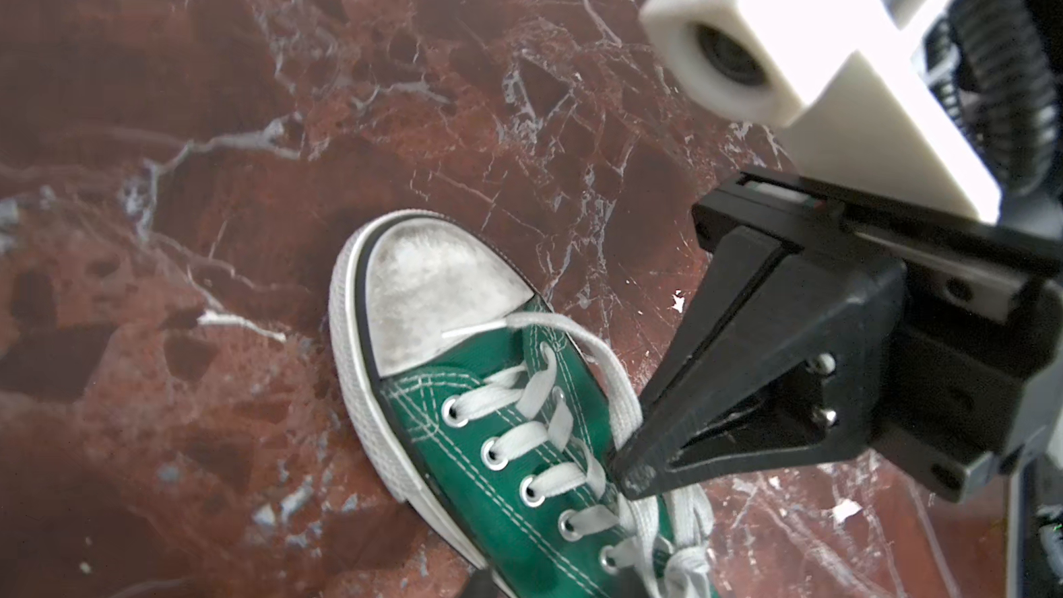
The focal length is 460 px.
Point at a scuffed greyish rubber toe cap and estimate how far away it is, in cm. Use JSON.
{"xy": [437, 283], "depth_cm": 16.1}
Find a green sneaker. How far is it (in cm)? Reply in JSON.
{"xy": [486, 420], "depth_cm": 15.2}
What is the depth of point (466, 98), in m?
0.26
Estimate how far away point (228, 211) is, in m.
0.18
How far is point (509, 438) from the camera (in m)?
0.15
